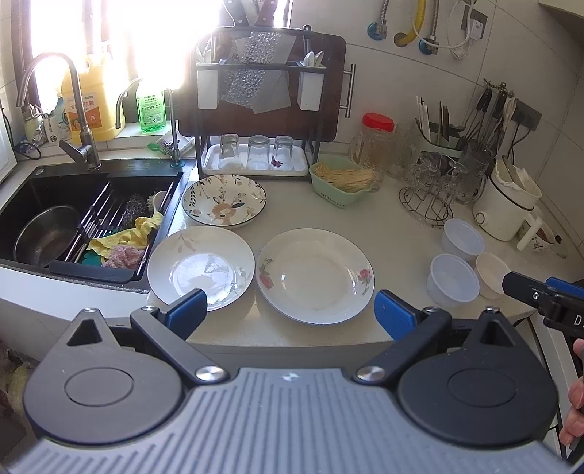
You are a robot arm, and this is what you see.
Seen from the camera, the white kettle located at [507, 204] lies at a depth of 561mm.
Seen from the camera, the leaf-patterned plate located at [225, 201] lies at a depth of 608mm.
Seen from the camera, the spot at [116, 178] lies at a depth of 660mm.
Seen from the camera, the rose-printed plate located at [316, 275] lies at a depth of 485mm.
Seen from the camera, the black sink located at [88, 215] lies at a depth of 558mm.
